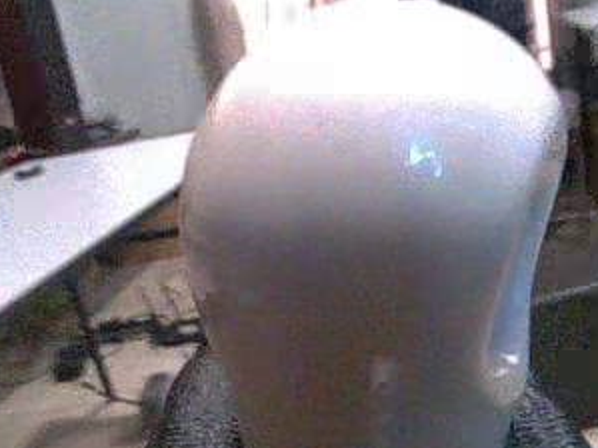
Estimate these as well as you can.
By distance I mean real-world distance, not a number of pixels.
From the spot at column 3, row 315 to the spot at column 457, row 33 it is 32.9 inches.
As the crow flies, the spot at column 549, row 119 to the spot at column 505, row 213 is 0.4 inches.
The distance from the camera to the spot at column 3, row 315 comes out to 32.7 inches.
The picture puts the spot at column 549, row 119 at a depth of 2.6 inches.
The scene depth at the spot at column 457, row 33 is 2.6 inches.
